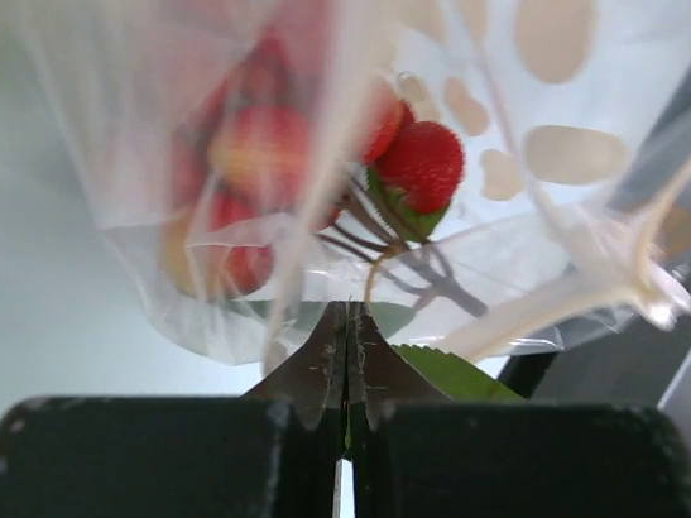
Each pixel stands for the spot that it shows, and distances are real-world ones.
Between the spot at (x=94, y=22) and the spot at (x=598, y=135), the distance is 28.5 cm.
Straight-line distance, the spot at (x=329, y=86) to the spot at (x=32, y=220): 14.2 cm.
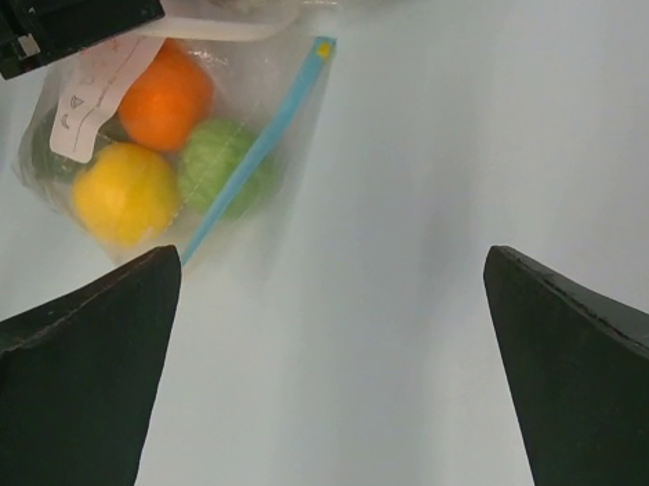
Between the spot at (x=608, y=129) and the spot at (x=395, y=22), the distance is 16.6 cm.
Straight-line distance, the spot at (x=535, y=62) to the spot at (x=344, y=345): 23.2 cm.
